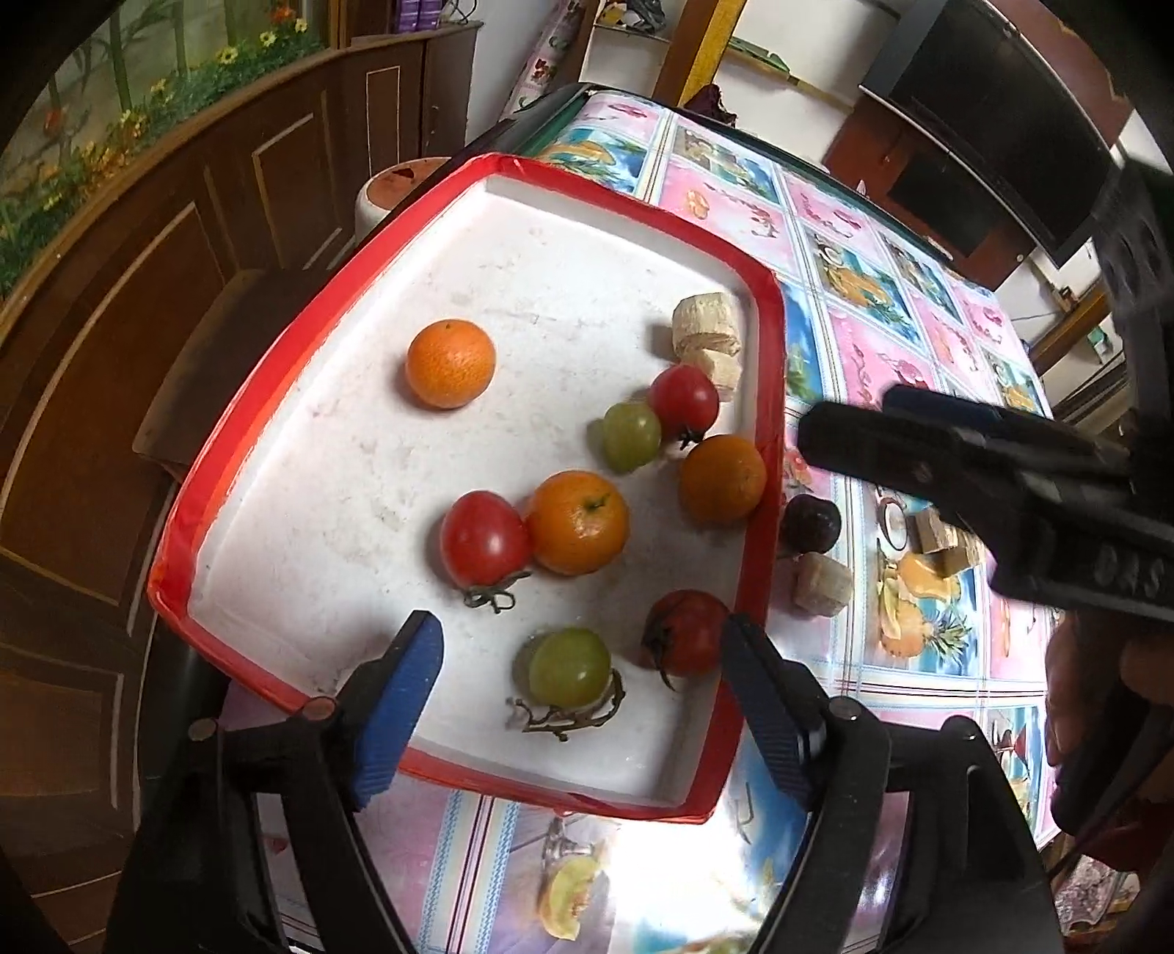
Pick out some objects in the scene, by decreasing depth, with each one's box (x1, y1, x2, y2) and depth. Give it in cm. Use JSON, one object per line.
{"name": "white stool", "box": [354, 157, 448, 244], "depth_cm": 57.3}
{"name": "dark purple fruit", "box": [779, 494, 842, 554], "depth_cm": 17.9}
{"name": "red tomato", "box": [647, 364, 719, 448], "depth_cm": 17.6}
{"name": "green grape", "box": [602, 401, 662, 473], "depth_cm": 17.1}
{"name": "wooden cube", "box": [792, 553, 853, 617], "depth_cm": 16.5}
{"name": "orange fruit", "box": [679, 434, 767, 525], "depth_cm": 16.4}
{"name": "orange fruit", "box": [405, 318, 495, 409], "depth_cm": 15.1}
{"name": "orange fruit", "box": [526, 470, 629, 576], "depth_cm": 13.8}
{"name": "white tray", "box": [151, 155, 783, 820], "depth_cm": 13.7}
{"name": "red tomato", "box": [641, 590, 729, 688], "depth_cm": 13.7}
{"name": "red tomato", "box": [440, 490, 531, 590], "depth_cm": 13.0}
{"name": "green grape", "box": [528, 627, 611, 710], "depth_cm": 12.8}

